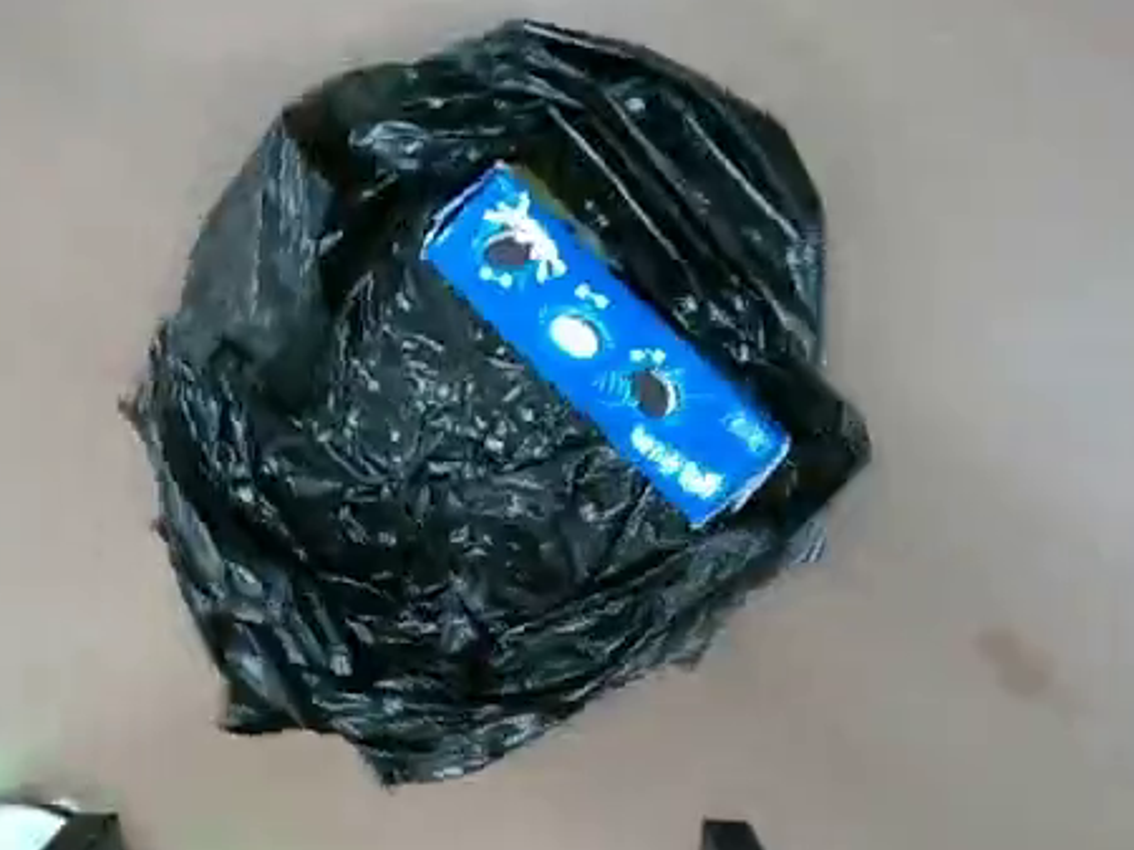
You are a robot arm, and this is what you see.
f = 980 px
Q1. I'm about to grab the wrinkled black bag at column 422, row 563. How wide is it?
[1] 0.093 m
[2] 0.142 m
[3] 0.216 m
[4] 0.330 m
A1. 4

